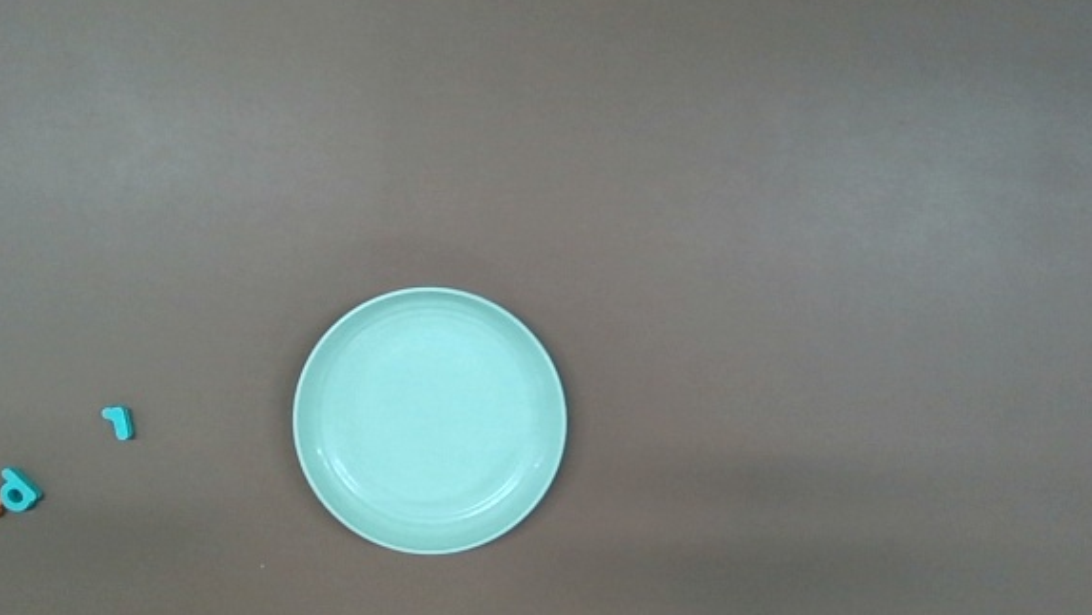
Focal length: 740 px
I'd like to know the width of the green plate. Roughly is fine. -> 8 inches
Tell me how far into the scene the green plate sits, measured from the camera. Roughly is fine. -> 22 inches
